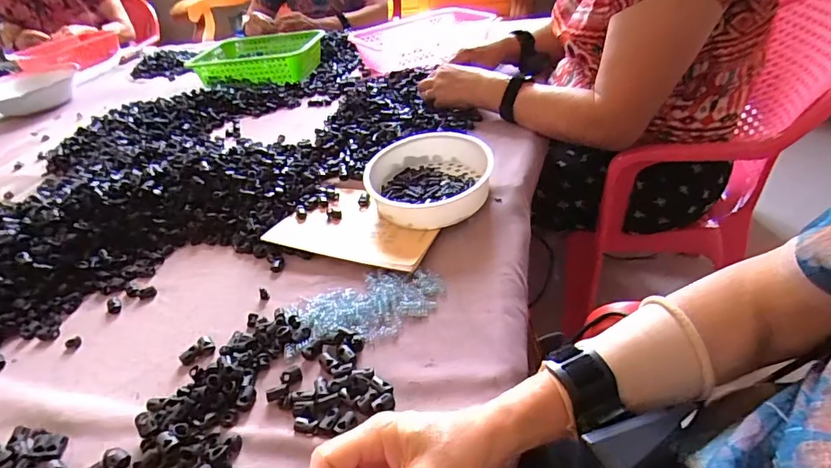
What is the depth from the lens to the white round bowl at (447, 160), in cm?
61.2
